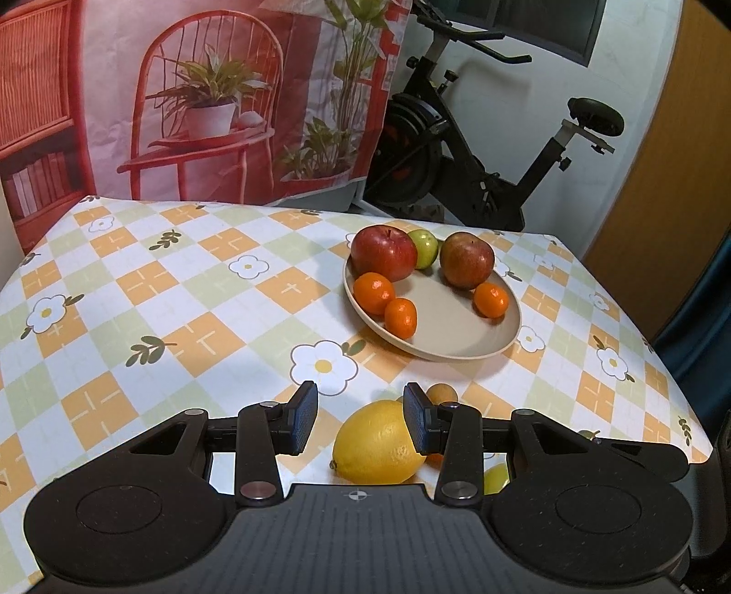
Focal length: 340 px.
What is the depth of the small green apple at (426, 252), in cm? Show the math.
True size ≈ 4.3 cm
Opposite edges: (421, 229), (429, 266)
Size in the image = sqrt((429 - 421)^2 + (266 - 229)^2) = 38 px
Depth = focal length * true size / size in the image = 340 * 4.3 / 38 = 38.5 cm
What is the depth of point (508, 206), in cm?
112.0
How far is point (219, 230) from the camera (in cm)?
39.6
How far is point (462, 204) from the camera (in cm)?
127.9
